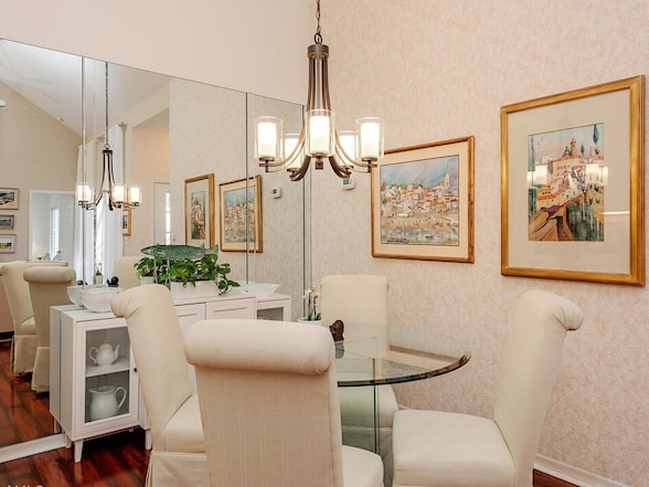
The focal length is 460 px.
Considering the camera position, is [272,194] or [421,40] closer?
[421,40]

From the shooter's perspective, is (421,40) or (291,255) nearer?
(421,40)

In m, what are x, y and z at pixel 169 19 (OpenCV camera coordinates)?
(-1.03, -1.48, 3.03)

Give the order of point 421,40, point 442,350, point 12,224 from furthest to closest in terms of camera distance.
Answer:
point 421,40
point 12,224
point 442,350

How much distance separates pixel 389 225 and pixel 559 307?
1.79m

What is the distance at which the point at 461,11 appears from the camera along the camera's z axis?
2.86m

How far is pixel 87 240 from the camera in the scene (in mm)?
2738

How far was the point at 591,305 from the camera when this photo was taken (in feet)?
7.65

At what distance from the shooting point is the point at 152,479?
72.2 inches

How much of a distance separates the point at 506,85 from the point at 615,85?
0.58 meters

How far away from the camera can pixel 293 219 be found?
386 cm

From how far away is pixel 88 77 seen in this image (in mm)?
2727

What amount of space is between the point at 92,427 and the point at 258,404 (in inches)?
73.2

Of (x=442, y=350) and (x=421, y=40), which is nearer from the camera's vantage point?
(x=442, y=350)

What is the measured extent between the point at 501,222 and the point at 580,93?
0.76m

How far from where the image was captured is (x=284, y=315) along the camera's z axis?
3.59 m

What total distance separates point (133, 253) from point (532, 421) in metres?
2.45

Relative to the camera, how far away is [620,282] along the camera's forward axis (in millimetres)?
2197

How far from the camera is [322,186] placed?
12.7ft

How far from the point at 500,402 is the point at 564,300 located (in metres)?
0.56

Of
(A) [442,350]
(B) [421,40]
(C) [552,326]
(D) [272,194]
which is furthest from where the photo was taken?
(D) [272,194]

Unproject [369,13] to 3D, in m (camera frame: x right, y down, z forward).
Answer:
(0.33, -1.72, 3.47)

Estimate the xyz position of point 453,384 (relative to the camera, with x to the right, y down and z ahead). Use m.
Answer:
(0.82, 0.90, 2.96)
